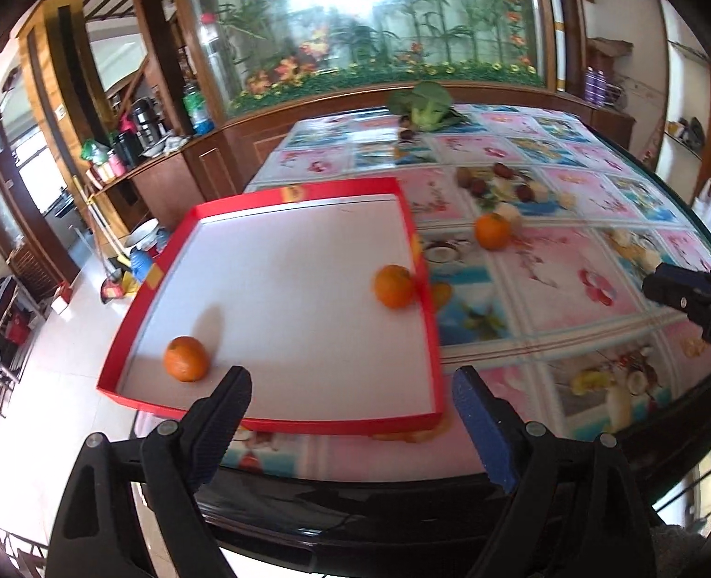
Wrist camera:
shallower of the point at (581, 352) and the point at (539, 223): the point at (581, 352)
the point at (313, 326) compared to the point at (266, 86), nearer: the point at (313, 326)
the point at (395, 309) distance to camera: 8 in
distance to the point at (333, 140) minus distance to the point at (532, 267): 11 in
